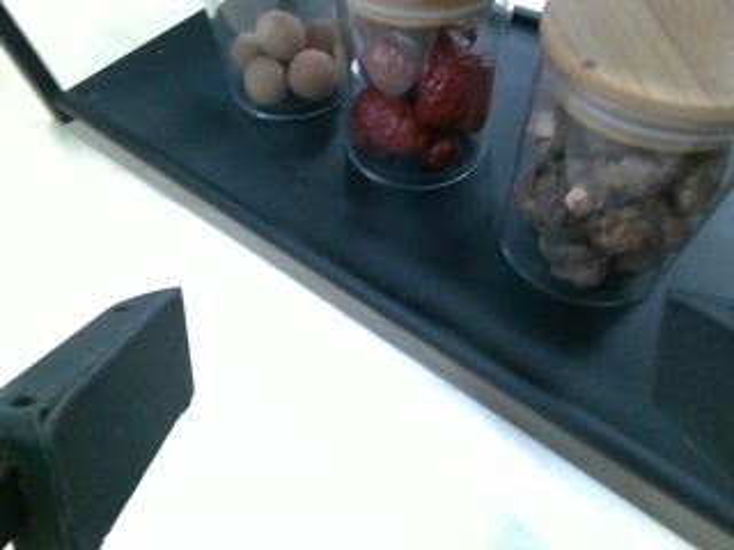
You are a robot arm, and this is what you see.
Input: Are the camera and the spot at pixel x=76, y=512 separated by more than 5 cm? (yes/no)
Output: Yes
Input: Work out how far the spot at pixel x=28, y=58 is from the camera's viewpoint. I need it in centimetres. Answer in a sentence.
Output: The spot at pixel x=28, y=58 has a depth from the camera of 23.7 cm.
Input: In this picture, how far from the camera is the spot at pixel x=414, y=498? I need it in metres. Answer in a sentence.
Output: The distance between the lens and the spot at pixel x=414, y=498 is 0.152 m.
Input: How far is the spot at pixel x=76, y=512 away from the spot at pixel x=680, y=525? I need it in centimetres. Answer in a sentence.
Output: As the crow flies, the spot at pixel x=76, y=512 to the spot at pixel x=680, y=525 is 15.7 cm.
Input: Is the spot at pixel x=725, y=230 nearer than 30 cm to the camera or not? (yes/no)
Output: Yes
